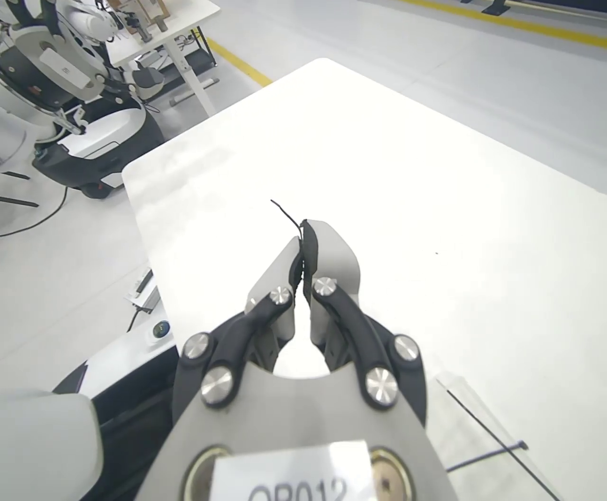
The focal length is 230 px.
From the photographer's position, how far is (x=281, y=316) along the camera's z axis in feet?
0.275

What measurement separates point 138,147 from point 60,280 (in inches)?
38.22

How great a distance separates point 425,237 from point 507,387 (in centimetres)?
18.1

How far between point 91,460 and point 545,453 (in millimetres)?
576

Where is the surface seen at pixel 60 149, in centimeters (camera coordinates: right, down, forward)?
(-143.8, -52.3, 121.4)

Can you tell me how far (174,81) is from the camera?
74.17 inches

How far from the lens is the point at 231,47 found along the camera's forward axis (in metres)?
2.046

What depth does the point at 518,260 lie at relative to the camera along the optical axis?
268 millimetres

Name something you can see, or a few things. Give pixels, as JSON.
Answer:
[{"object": "zip tie", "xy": [285, 213]}]

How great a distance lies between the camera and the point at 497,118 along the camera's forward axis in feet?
3.851

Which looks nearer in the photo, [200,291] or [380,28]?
[200,291]

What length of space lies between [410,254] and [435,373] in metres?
0.141

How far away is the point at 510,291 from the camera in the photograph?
0.255 meters

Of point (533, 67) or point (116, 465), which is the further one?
point (533, 67)

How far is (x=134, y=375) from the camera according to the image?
0.586 m

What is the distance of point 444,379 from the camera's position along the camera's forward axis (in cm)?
23.1

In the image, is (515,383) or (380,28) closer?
(515,383)

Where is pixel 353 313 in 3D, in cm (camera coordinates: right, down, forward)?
(1.6, 2.6, 7.5)
